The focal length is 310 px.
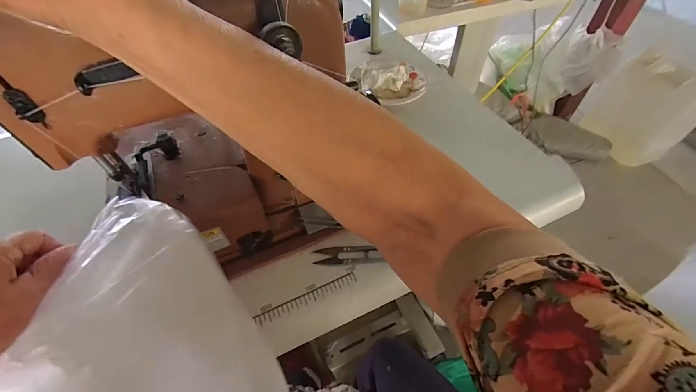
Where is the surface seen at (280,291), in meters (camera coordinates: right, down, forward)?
(-0.077, 0.108, 0.354)

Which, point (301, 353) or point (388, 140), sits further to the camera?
point (301, 353)

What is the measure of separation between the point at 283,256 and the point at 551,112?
1.60 meters

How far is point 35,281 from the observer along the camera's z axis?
0.831 ft

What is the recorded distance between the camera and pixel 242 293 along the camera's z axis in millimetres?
346

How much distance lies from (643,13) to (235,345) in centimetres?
188.2

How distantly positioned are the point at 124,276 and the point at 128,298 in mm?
18

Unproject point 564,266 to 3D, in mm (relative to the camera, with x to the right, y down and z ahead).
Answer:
(89, 29, 129)

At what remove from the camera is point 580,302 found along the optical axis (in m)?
0.12

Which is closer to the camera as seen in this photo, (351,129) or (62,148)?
(351,129)

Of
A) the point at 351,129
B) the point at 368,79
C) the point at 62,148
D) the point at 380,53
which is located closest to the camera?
the point at 351,129

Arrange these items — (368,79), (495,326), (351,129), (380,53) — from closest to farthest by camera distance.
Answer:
(495,326) → (351,129) → (368,79) → (380,53)

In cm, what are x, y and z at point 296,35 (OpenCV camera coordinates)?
(-3.6, -11.4, 22.2)

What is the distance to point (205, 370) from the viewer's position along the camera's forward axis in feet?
0.89

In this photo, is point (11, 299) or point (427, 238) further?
point (11, 299)

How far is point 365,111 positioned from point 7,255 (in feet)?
0.98

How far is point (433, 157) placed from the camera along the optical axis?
0.17 m

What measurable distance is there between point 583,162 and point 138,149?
164.1 centimetres

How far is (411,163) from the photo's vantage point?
16.6cm

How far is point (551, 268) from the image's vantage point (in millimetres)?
128

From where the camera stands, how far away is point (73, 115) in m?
0.22

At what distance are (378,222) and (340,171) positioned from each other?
0.131 feet

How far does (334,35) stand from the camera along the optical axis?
26.0 cm
